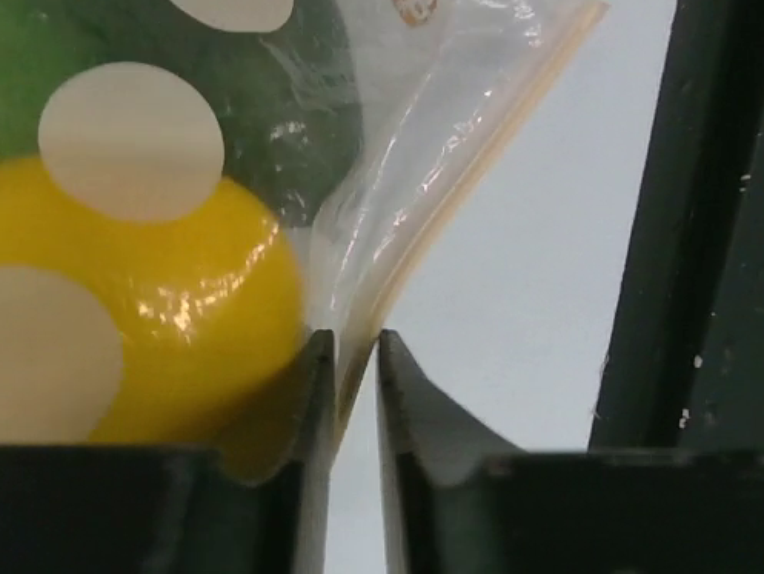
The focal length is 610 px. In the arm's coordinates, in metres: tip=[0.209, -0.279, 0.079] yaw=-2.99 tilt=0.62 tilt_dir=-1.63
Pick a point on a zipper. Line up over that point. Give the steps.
Zipper: at (466, 177)
Spot straight below the gripper: (327, 265)
Error right in the picture ≈ 0.049 m
Error up in the picture ≈ 0.029 m
Picture right, in the arm's axes = (cos(yaw), sin(yaw)) = (cos(-2.99), sin(-2.99)) = (-0.989, -0.151)
Picture up, in the arm's axes = (-sin(yaw), cos(yaw)) = (0.151, -0.989)
Move = error right · picture right + error up · picture up = 0.049 · (-0.989, -0.151) + 0.029 · (0.151, -0.989) = (-0.044, -0.036) m
Target = tip + move = (0.209, -0.279) + (-0.044, -0.036) = (0.165, -0.315) m
Length of the move = √((-0.044)² + (-0.036)²) = 0.057 m
Lined up to begin with (within 0.02 m)? 0.057 ≥ 0.02, so no
